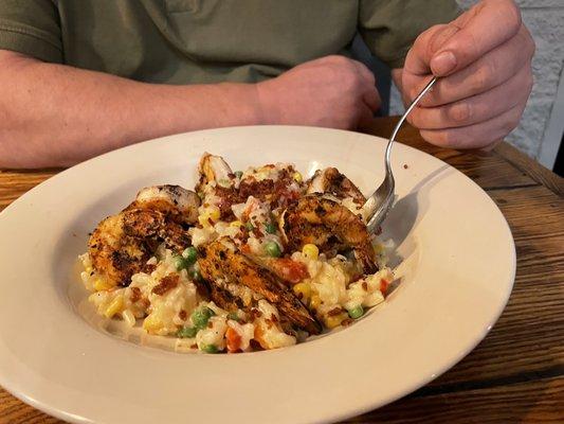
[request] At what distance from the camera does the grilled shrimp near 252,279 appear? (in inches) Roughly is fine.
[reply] approx. 18in
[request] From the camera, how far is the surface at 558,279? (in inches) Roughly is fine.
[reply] approx. 20in
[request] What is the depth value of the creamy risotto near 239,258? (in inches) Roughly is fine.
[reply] approx. 19in
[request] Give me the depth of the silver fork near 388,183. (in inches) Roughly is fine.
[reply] approx. 22in
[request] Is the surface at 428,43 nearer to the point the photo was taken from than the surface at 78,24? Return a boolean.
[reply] true
